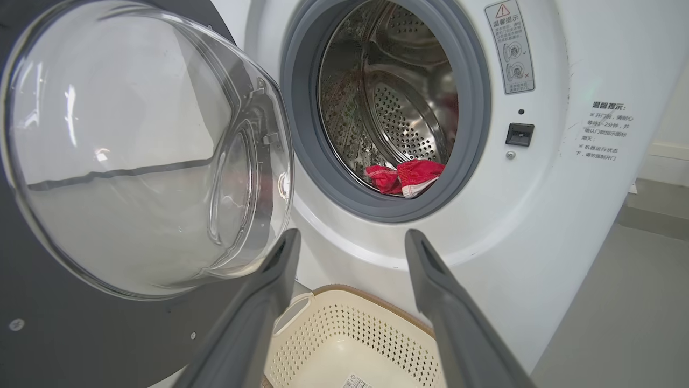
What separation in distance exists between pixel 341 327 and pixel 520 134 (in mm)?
502

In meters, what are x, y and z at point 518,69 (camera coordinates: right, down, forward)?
(0.163, -0.136, 0.240)

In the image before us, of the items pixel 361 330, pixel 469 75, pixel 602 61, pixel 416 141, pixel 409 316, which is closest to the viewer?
pixel 602 61

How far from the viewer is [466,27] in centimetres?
25.0

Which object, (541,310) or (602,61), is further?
(541,310)

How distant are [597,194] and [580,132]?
59 mm

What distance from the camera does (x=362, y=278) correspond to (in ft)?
1.713

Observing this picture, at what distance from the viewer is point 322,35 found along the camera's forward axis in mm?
401

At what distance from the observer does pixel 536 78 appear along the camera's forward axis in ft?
0.768

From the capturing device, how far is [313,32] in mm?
376

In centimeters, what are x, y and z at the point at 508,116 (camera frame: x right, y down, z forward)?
(16.7, -10.0, 26.3)

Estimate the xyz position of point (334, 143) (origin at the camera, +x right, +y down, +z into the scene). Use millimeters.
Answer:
(-19, -151, 556)

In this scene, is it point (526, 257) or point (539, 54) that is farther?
point (526, 257)

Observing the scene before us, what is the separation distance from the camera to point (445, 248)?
1.256 ft

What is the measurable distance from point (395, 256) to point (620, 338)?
0.552 meters

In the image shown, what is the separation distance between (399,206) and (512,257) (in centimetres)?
16.2

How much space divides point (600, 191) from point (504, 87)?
13.0cm

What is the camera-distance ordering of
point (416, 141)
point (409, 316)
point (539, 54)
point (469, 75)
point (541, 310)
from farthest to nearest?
1. point (416, 141)
2. point (409, 316)
3. point (541, 310)
4. point (469, 75)
5. point (539, 54)

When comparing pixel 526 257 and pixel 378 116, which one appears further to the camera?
pixel 378 116

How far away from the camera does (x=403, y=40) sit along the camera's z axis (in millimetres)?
619

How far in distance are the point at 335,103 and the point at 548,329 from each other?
2.066 feet

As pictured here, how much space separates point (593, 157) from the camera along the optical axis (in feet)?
0.720

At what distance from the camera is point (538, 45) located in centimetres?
22.2
